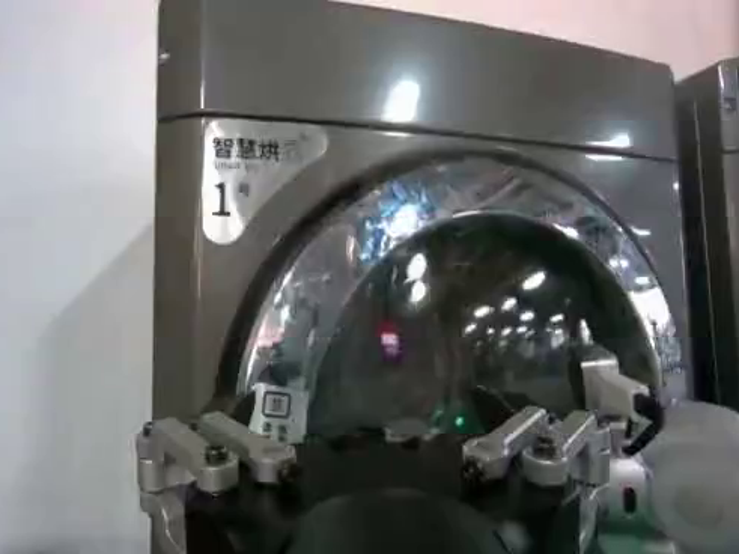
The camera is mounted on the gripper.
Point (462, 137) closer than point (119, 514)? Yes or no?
Yes
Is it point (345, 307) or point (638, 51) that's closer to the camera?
point (345, 307)
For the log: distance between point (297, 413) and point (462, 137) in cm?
33.5
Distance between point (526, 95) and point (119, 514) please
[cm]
112.3
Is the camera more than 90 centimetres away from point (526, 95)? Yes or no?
No
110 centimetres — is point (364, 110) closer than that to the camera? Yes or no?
Yes
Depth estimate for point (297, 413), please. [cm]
43.2
